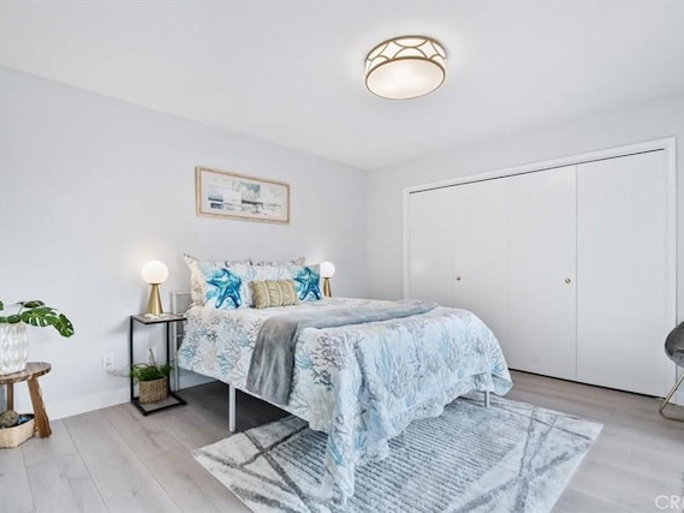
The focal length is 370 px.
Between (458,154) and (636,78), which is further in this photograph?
(458,154)

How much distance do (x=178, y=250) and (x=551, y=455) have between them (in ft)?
10.1

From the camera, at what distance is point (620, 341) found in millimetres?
3147

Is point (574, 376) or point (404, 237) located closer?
point (574, 376)

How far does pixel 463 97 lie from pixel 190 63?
78.8 inches

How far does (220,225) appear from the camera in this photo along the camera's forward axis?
3.52 meters

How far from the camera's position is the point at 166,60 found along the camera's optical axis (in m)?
2.35

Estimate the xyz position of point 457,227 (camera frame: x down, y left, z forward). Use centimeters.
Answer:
(-33, -131, 418)

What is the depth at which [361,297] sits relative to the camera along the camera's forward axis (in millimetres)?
4972

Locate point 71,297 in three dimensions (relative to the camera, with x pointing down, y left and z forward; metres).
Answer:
(0.30, 1.96, 2.64)

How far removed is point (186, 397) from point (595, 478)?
2.79 meters

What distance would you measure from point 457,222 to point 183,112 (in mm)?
2986

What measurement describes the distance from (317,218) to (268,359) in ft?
8.34

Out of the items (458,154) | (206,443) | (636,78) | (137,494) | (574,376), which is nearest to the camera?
(137,494)

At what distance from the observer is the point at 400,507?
1624 mm

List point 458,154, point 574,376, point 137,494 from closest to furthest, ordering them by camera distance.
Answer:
point 137,494, point 574,376, point 458,154

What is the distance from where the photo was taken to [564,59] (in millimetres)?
2367

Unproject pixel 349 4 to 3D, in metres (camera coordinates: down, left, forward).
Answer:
(-1.27, -0.04, 1.85)

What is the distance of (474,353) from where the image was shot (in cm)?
252

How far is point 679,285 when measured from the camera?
2869mm

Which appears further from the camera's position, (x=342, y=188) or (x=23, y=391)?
(x=342, y=188)

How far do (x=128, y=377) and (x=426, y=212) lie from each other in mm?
3463

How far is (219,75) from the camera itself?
8.29 feet
